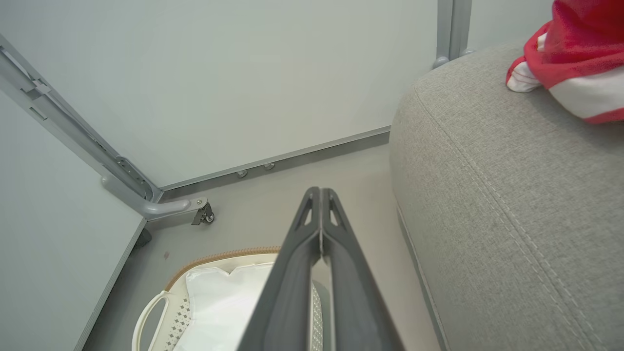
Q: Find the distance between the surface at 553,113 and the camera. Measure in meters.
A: 0.199
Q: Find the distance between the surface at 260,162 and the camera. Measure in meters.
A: 0.780
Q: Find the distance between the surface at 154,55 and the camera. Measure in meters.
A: 0.546
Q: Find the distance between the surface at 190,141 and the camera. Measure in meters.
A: 0.711
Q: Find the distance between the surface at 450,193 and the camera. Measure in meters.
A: 0.233
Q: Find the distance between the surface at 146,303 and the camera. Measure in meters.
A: 0.616
